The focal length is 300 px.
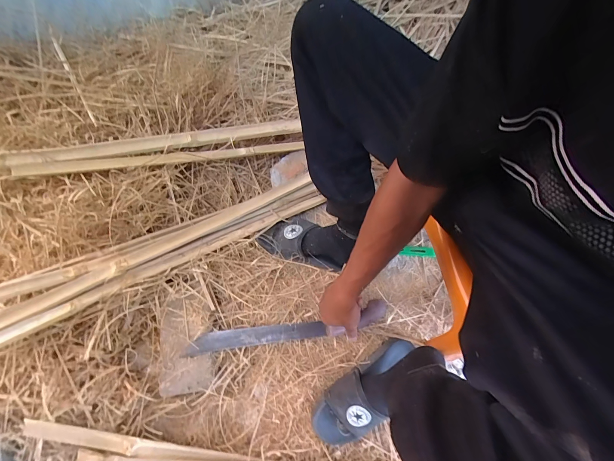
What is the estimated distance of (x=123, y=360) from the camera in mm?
593

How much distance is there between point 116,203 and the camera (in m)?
0.577

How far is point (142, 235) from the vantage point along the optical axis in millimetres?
618

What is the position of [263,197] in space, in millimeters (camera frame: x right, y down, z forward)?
(-99, -75, 675)

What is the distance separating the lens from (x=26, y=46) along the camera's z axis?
0.716 metres

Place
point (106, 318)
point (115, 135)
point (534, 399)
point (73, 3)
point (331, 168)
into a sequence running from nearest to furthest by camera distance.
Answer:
point (534, 399) < point (331, 168) < point (106, 318) < point (115, 135) < point (73, 3)

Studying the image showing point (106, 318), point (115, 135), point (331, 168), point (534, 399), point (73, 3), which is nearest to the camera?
point (534, 399)

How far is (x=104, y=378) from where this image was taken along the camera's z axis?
0.564 metres

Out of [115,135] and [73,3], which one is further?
[73,3]

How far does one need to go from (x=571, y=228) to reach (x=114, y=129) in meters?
0.817

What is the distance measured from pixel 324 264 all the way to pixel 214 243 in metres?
0.247

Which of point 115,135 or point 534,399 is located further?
point 115,135

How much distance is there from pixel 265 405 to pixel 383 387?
23.0 centimetres

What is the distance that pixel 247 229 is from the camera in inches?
26.26

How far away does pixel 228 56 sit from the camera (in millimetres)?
816

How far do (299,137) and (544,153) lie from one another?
58.6 cm

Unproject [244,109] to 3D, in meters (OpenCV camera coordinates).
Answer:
(-0.160, -0.311, 0.762)

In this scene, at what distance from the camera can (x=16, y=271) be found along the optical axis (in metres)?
0.591

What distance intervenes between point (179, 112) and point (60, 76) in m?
0.283

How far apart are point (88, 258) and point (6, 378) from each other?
0.800 ft

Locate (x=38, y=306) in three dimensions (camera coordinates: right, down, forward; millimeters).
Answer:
(-483, 137, 532)

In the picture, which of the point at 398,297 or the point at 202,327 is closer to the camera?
the point at 202,327

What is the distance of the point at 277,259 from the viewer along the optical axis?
0.673 m
